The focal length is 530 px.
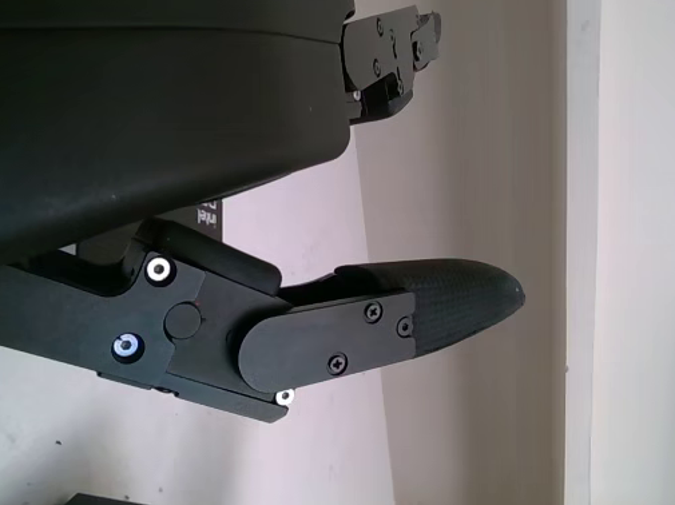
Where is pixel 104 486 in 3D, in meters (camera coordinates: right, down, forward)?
(-0.078, 0.079, 0.170)

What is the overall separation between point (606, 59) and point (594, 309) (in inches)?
7.78

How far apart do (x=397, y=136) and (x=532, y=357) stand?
23.5 centimetres

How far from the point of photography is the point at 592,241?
0.433 meters

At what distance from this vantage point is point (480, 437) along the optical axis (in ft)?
1.753

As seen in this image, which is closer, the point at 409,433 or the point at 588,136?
the point at 588,136

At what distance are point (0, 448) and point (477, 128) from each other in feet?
1.325

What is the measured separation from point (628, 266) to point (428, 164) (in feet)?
0.601

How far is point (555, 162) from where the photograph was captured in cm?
42.9

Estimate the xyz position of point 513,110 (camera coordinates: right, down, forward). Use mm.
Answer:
(140, -114, 430)

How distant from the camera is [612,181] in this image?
1.394 feet

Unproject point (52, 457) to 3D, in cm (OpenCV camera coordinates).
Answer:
(-8.6, 6.2, 15.1)

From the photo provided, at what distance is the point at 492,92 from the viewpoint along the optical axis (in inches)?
17.00

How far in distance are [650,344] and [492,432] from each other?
16.5 centimetres

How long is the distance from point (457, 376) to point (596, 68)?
11.56 inches

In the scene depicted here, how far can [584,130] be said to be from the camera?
0.409 metres

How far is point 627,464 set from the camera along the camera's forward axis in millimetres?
500

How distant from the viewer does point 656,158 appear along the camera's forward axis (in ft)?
1.352

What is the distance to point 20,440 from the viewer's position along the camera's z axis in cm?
14.1

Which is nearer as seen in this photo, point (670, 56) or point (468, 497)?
point (670, 56)
